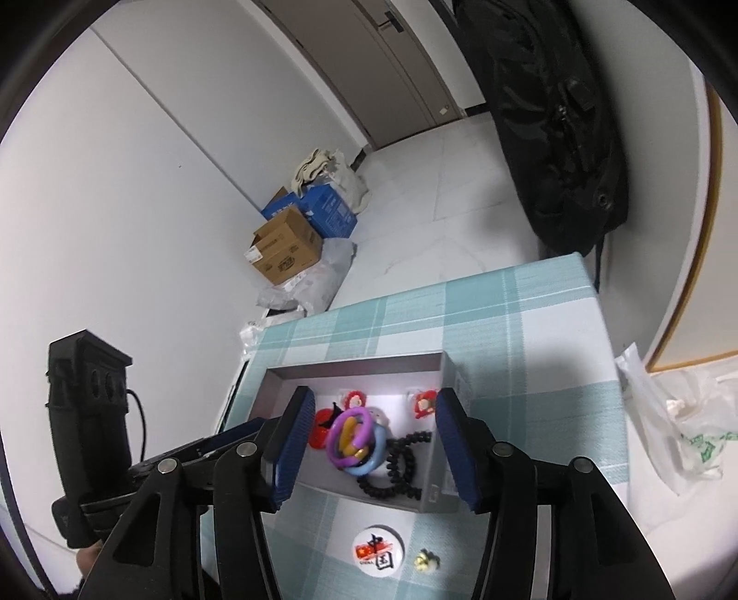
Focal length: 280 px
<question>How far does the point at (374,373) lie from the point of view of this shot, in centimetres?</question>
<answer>21.8 cm from the camera.</answer>
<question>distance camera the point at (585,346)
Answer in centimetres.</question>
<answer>Around 17.0 cm.</answer>
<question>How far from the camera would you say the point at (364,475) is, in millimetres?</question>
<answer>It's roughly 202 mm from the lens.</answer>
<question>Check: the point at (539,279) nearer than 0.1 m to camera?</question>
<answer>nope</answer>
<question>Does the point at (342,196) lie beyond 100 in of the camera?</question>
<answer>nope</answer>
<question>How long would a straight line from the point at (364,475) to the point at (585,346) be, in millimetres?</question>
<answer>Estimated: 197 mm.</answer>
